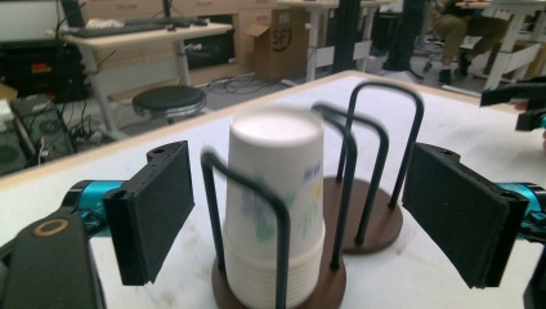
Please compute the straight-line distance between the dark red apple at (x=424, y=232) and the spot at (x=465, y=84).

There isn't a dark red apple in this view.

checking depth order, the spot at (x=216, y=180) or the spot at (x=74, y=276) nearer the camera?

The spot at (x=74, y=276).

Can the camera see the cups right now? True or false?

True.

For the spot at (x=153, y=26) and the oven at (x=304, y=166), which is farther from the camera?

I'd need a view that shows the oven, and this one doesn't.

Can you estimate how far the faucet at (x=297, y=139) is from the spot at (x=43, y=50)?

I don't see a faucet.

